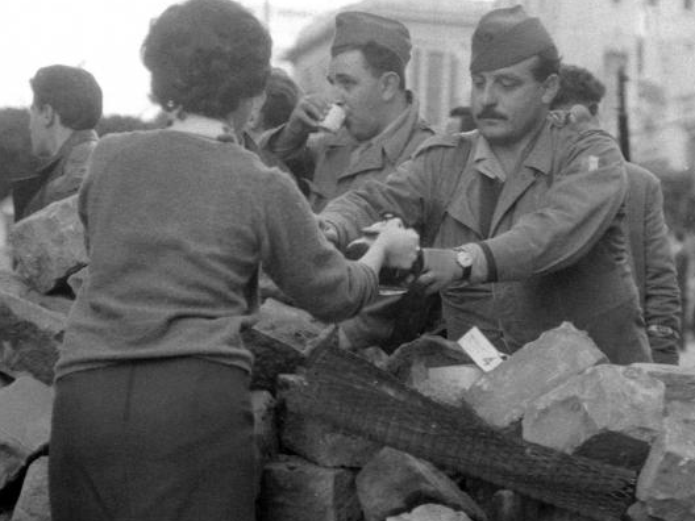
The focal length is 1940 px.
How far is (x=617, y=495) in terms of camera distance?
156 inches

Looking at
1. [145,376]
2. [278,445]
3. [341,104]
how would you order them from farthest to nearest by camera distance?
[341,104] > [278,445] > [145,376]

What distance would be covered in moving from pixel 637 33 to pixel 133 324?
151 ft

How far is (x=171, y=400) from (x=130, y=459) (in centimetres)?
14

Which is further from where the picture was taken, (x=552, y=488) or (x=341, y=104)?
(x=341, y=104)

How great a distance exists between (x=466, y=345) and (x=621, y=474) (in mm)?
728

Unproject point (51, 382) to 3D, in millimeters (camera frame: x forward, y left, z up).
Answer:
(5032, 759, -313)

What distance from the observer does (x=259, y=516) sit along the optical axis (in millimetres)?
4347

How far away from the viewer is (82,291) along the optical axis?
3.97 metres

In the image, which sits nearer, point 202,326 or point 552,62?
point 202,326

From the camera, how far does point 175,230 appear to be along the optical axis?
3.80 metres

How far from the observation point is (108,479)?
3.82 meters

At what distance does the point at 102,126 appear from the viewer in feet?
34.5

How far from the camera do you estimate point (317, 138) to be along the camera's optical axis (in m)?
6.43

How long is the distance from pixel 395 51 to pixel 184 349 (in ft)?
8.60

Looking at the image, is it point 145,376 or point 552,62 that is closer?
point 145,376

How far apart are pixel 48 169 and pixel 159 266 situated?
10.1ft

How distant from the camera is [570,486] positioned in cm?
395

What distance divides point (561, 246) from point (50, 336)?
4.39 feet

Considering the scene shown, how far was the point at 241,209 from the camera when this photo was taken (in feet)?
12.6

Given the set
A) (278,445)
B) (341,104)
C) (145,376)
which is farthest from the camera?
(341,104)

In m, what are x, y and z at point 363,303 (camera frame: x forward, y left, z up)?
(4.10, -0.03, -0.09)

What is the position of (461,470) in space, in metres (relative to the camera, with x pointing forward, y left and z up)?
(4.07, -0.24, -0.44)
